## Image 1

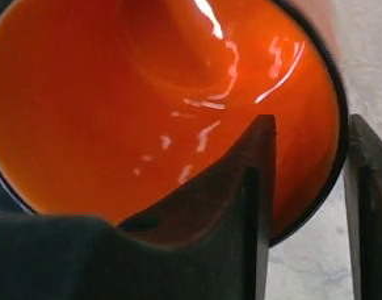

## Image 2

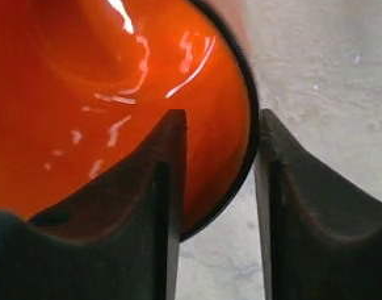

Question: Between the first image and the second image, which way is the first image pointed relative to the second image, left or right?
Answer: left

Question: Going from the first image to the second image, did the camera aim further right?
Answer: yes

